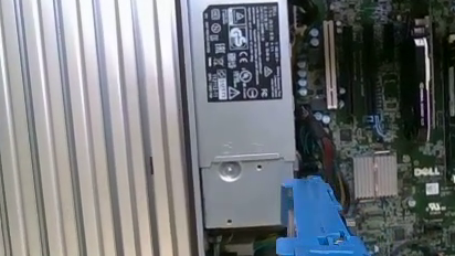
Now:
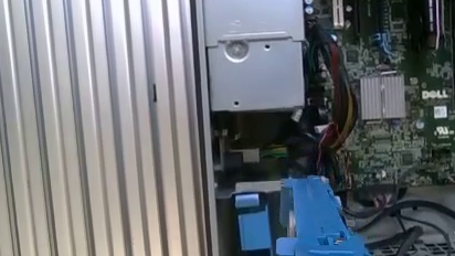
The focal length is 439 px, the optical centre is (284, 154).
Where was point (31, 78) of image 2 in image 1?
[29, 152]
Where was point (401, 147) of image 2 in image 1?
[393, 223]
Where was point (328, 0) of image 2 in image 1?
[322, 81]
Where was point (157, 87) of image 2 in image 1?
[153, 161]
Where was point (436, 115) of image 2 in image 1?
[428, 192]
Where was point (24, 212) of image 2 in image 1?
out of view
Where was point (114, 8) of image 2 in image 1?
[110, 83]
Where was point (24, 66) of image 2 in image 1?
[23, 140]
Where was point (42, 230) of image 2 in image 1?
out of view
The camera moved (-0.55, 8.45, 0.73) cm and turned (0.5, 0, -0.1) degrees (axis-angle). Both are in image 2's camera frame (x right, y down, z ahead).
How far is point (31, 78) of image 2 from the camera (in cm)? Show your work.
In image 1: (29, 152)
Lens distortion: small
Without the rotation = (29, 152) rotated by (-0.5, 0, 0.1) degrees = (29, 155)
Shift in y = 155 - 78 = 77 px
Pixels from centre = 155 - 154 = 1 px
Depth = (focal length × move down - pixels from centre × move ahead) / shift = (439 × 8.45 - 1 × 0.73) / 77 = (3709.55 - 0.73) / 77 = 3708.82 / 77 = 48.2 cm
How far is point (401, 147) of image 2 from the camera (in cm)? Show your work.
In image 1: (393, 223)
Lens distortion: small
Without the rotation = (393, 223) rotated by (-0.5, 0, 0.1) degrees = (393, 227)
Shift in y = 227 - 147 = 80 px
Pixels from centre = 227 - 154 = 73 px
Depth = (focal length × move down - pixels from centre × move ahead) / shift = (439 × 8.45 - 73 × 0.73) / 80 = (3709.55 - 53.29) / 80 = 3656.26 / 80 = 45.7 cm
